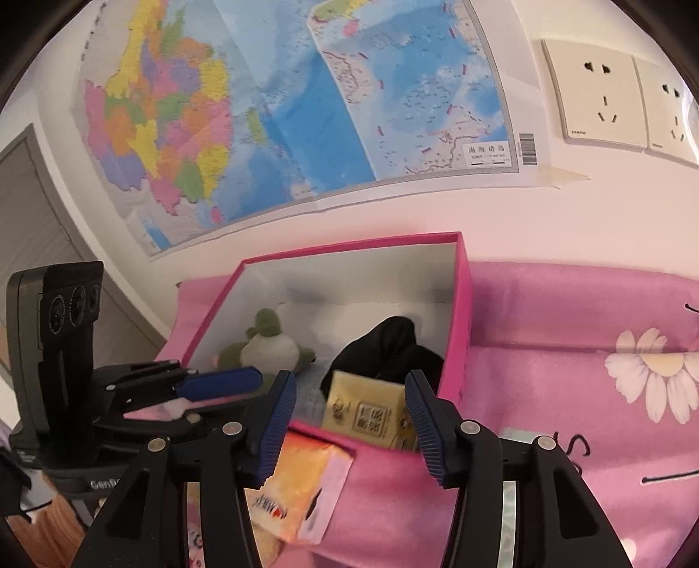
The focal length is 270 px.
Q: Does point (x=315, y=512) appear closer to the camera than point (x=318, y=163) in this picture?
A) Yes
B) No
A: A)
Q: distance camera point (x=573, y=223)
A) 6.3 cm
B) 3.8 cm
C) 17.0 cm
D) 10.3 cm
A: C)
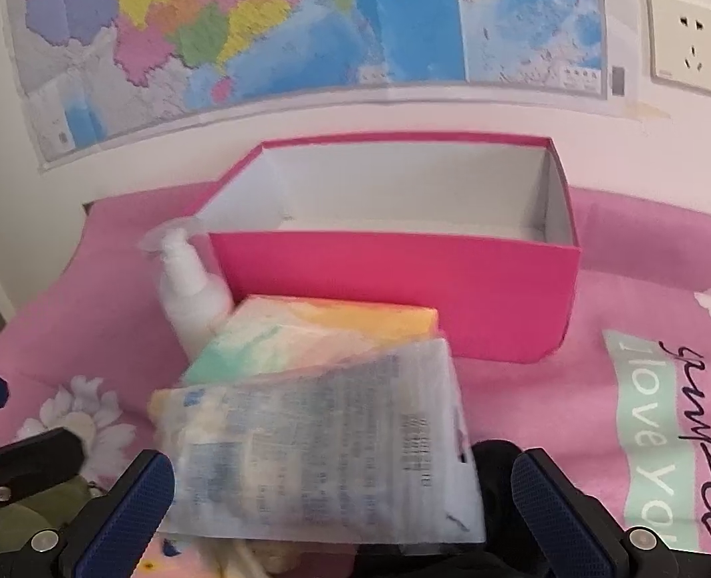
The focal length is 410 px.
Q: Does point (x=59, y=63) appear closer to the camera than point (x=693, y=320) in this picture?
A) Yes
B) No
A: B)
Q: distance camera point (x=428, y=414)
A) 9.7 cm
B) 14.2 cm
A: B)
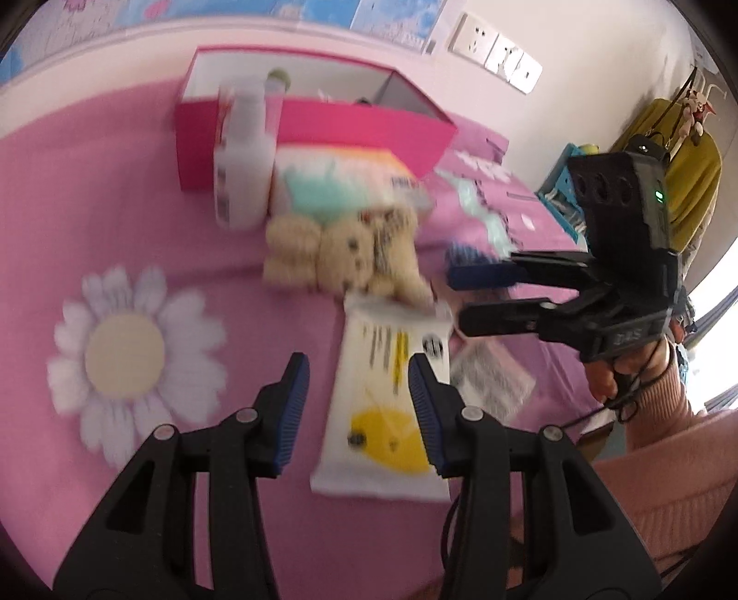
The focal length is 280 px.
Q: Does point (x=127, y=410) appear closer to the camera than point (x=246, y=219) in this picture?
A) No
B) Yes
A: B)
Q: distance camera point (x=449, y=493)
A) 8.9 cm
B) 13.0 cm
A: B)
